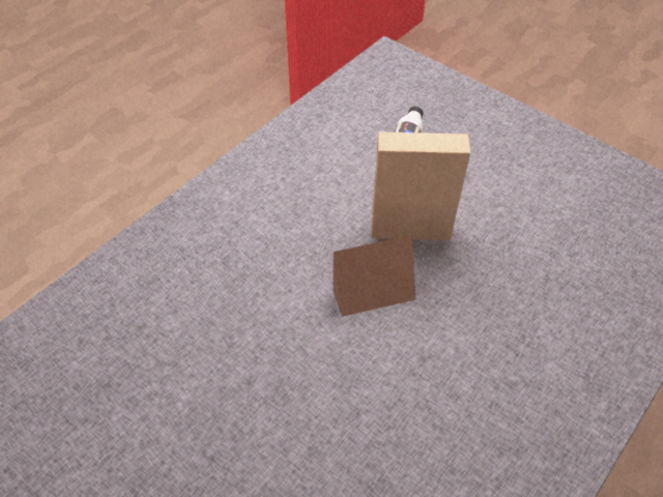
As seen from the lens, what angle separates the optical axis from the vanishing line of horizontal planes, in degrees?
52 deg

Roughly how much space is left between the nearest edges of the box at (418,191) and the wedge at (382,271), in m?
0.07 m

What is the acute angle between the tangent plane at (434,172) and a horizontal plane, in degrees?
90 deg

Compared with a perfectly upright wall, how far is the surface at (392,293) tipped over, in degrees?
27 deg

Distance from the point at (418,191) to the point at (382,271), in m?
0.14 m

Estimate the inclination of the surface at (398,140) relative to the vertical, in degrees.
90 deg

